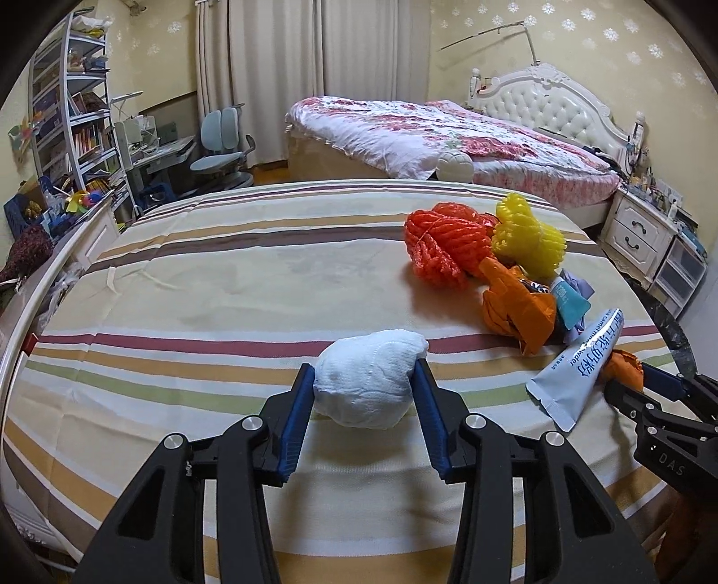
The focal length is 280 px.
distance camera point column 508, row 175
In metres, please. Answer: about 0.677 m
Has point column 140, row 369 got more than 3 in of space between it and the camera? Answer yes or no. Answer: yes
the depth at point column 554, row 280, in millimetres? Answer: about 185 mm
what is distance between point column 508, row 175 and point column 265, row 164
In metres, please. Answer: about 2.485 m
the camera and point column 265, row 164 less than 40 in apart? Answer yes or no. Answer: no
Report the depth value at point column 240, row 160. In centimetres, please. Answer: about 187.1 cm
